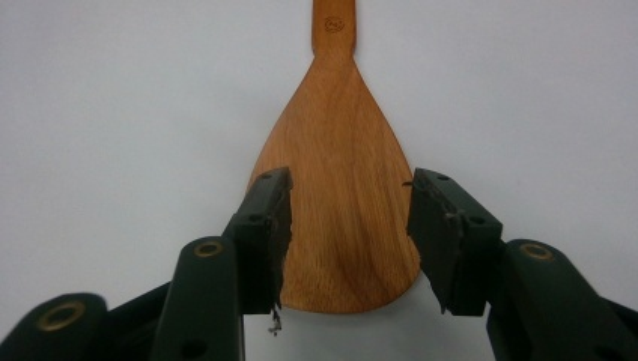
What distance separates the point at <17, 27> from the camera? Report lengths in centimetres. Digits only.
19.3
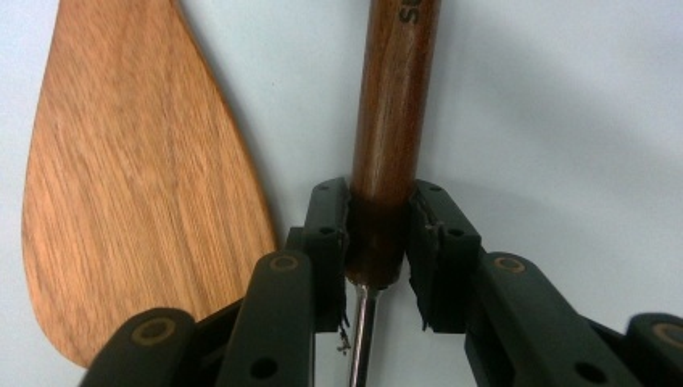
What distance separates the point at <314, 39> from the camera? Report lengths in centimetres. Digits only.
9.8
